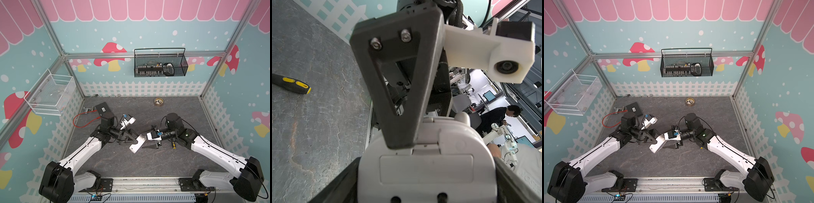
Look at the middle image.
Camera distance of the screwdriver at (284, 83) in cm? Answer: 31.8
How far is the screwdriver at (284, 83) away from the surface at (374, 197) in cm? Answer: 34.8
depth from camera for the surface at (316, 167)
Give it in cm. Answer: 29.8
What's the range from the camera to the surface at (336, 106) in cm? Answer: 40.2
